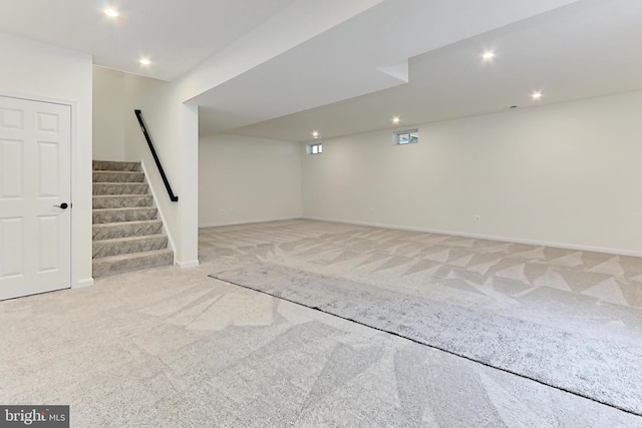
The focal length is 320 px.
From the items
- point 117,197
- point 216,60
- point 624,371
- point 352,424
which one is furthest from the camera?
point 117,197

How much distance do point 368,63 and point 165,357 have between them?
2996 mm

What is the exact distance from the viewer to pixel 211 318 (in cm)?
279

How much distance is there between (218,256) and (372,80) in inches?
138

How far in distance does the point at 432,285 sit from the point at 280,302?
5.84ft

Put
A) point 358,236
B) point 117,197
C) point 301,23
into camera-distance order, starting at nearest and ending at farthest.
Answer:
point 301,23
point 117,197
point 358,236

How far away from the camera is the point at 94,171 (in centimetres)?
519

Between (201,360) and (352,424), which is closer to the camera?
(352,424)

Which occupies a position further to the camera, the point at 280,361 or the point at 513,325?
the point at 513,325

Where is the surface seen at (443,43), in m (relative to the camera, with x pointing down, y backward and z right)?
(-1.41, -2.66, 1.02)

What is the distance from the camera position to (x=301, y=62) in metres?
3.06

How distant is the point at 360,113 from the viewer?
21.6 feet

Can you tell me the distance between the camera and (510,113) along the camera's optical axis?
21.0 ft

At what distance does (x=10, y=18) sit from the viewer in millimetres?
2881

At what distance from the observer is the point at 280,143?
10.2 metres

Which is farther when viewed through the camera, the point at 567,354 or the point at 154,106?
the point at 154,106

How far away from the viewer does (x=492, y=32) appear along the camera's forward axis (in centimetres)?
311

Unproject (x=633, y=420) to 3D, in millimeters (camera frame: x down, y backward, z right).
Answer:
(1020, -1582, 1542)

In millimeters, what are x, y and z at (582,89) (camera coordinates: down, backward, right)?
(-1935, -4988, 4066)

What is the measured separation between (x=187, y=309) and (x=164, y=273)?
144cm

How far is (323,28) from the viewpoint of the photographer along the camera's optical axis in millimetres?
2475

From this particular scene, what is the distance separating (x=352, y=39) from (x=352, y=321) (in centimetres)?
233

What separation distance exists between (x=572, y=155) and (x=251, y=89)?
18.7 feet
